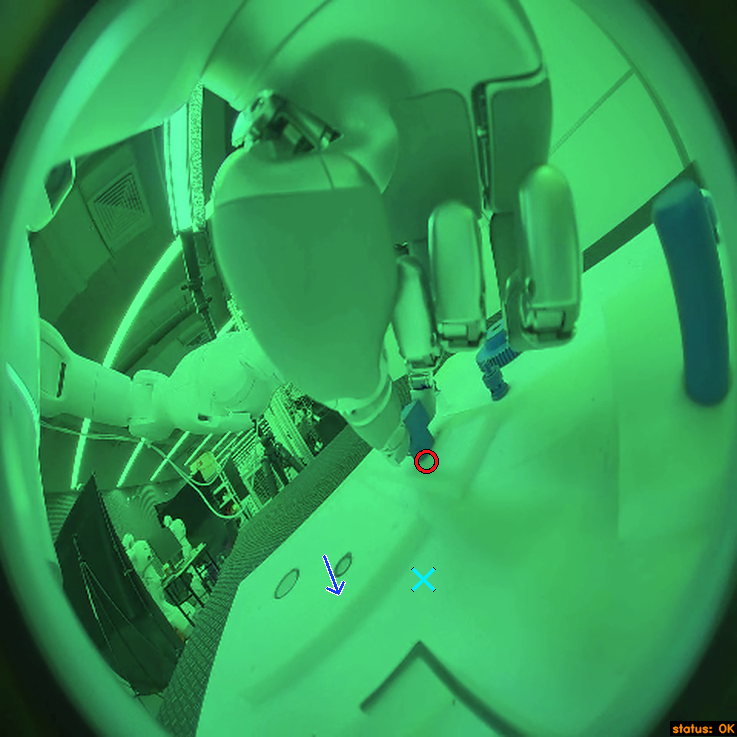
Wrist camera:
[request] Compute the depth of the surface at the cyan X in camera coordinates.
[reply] roughly 6.4 cm
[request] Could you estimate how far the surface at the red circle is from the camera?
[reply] roughly 13.8 cm
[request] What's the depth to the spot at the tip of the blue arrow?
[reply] roughly 8.0 cm
